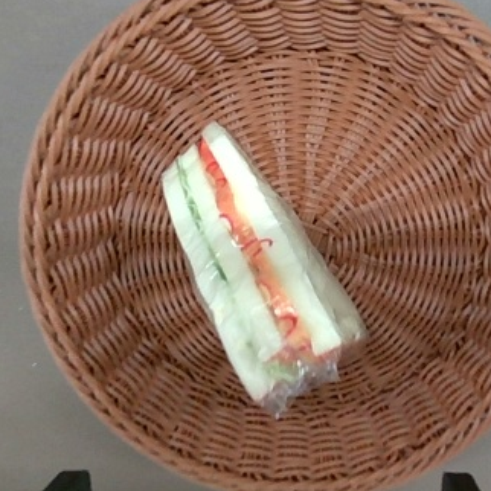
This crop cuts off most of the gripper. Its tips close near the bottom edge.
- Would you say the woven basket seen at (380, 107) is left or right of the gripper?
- Right.
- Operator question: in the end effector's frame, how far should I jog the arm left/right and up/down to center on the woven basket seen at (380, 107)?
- 5.0 cm right; 12.6 cm up.
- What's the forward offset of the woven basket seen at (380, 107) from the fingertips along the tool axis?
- 19.0 cm.
